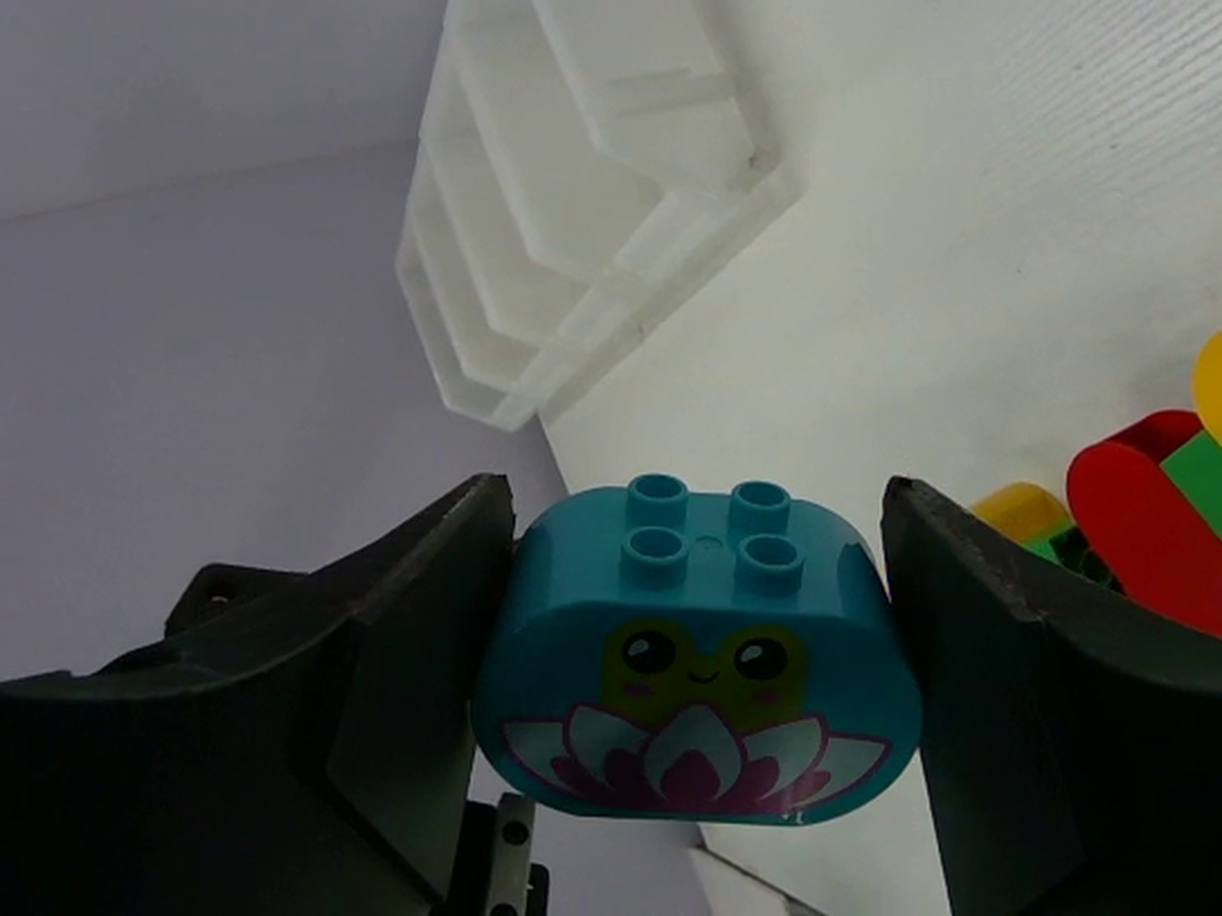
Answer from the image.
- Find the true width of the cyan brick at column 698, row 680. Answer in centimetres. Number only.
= 5.4
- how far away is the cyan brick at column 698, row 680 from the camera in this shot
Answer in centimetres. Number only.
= 11.4
